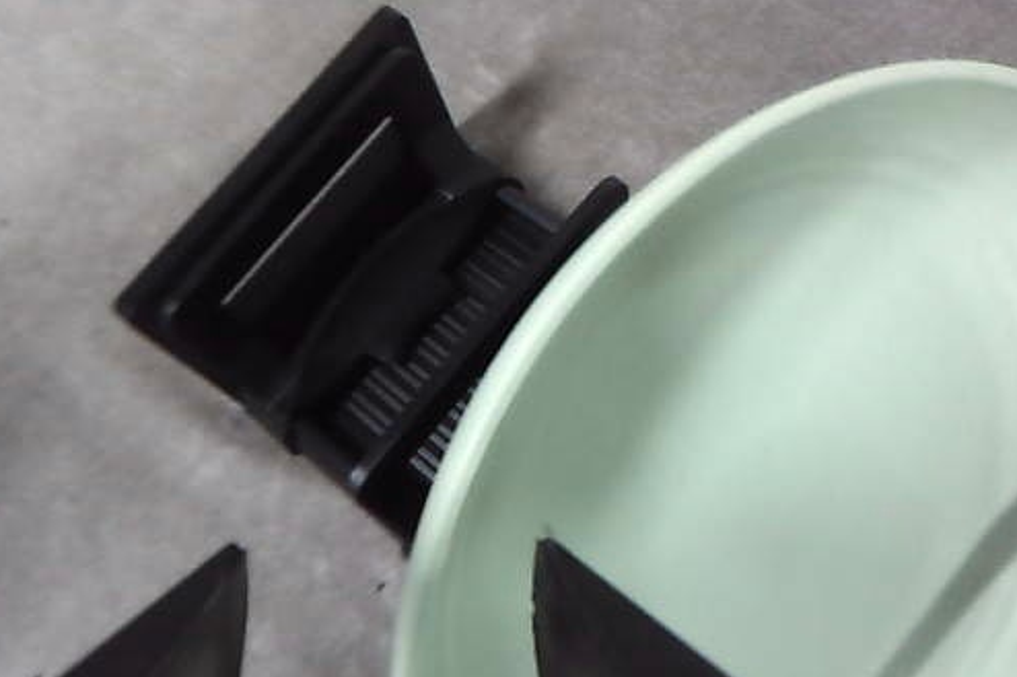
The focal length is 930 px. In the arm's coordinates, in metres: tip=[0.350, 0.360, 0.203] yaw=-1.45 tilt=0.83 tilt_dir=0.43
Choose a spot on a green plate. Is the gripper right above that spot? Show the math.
Green plate: at (742, 375)
Going straight down, the gripper lands at: (417, 588)
Offset right in the image ≈ 0.052 m
Offset up in the image ≈ 0.048 m
Image right, in the arm's axes = (cos(yaw), sin(yaw)) = (cos(-1.45), sin(-1.45)) = (0.121, -0.993)
Image up, in the arm's axes = (-sin(yaw), cos(yaw)) = (0.993, 0.121)
Move = offset right × image right + offset up × image up = 0.052 × (0.121, -0.993) + 0.048 × (0.993, 0.121) = (0.054, -0.046) m
New position = tip + move = (0.350, 0.360) + (0.054, -0.046) = (0.404, 0.314) m
Distance to move = √(0.054² + (-0.046)²) = 0.071 m
Lined up (within 0.02 m)? 0.071 ≥ 0.02, so no
